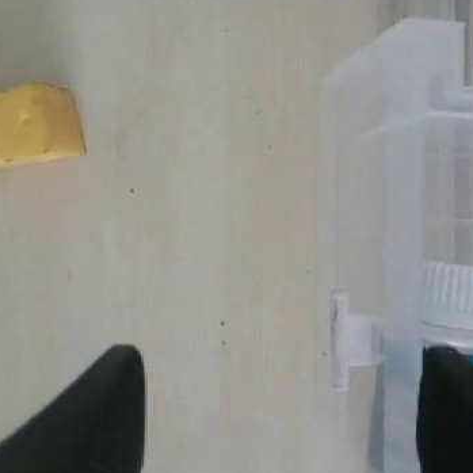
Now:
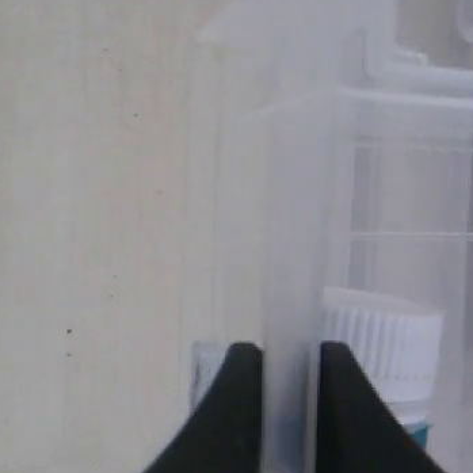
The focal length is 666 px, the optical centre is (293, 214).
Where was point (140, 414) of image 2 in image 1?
[277, 395]
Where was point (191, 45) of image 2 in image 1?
[313, 88]
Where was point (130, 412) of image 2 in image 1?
[270, 393]
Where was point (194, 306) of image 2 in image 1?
[319, 305]
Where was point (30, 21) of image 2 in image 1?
[190, 75]
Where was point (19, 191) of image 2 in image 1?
[183, 210]
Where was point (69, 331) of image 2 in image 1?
[223, 323]
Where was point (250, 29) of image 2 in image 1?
[360, 72]
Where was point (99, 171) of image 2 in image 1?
[242, 192]
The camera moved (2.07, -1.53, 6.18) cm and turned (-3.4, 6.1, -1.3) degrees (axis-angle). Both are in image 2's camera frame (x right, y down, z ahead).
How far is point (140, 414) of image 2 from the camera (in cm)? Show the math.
In image 1: (277, 395)
Lens distortion: small
Without the rotation = (277, 395) rotated by (3.4, -6.1, 1.3) degrees = (203, 353)
Disparity in x = 203 - 140 = 63 px
Pixels from centre = 203 - 293 = -90 px
Depth = (focal length * move right - pixels from centre * move ahead) / disparity = (666 * 2.07 - (-90) * 6.18) / 63 = (1378.62 - (-556.2)) / 63 = 1934.82 / 63 = 30.7 cm
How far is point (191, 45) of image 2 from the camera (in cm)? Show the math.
In image 1: (313, 88)
Lens distortion: small
Without the rotation = (313, 88) rotated by (3.4, -6.1, 1.3) degrees = (245, 46)
Disparity in x = 245 - 191 = 54 px
Pixels from centre = 245 - 293 = -48 px
Depth = (focal length * move right - pixels from centre * move ahead) / disparity = (666 * 2.07 - (-48) * 6.18) / 54 = (1378.62 - (-296.64)) / 54 = 1675.26 / 54 = 31.0 cm
